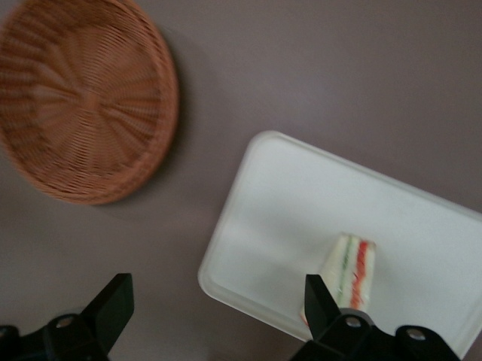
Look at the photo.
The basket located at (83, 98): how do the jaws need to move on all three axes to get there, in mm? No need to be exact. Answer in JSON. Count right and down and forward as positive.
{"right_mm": -225, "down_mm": -133, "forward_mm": 298}
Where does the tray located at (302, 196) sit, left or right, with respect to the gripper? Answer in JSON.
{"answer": "right"}
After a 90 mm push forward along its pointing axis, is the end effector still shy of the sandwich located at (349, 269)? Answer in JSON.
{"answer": true}
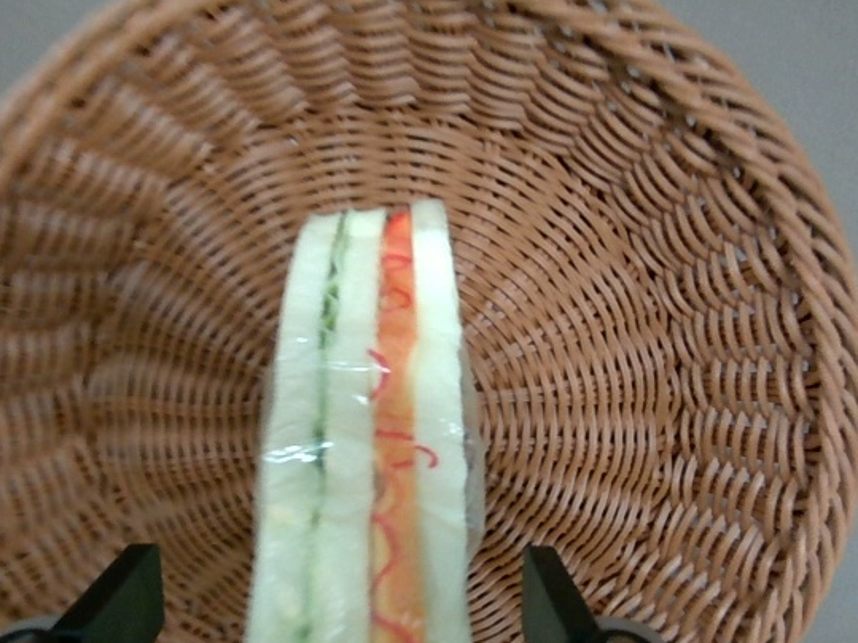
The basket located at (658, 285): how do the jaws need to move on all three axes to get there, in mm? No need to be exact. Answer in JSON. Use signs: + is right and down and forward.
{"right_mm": 106, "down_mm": -68, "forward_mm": 65}
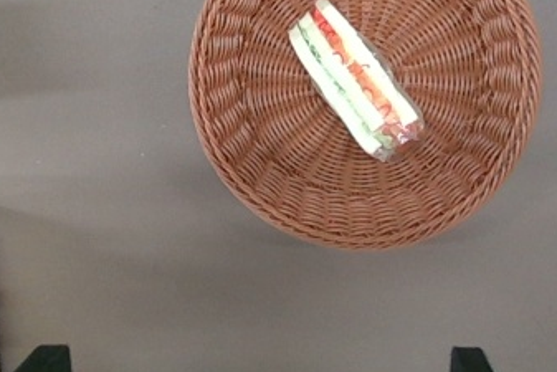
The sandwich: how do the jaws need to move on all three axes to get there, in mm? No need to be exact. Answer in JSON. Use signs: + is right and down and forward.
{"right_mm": 45, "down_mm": -51, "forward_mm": 342}
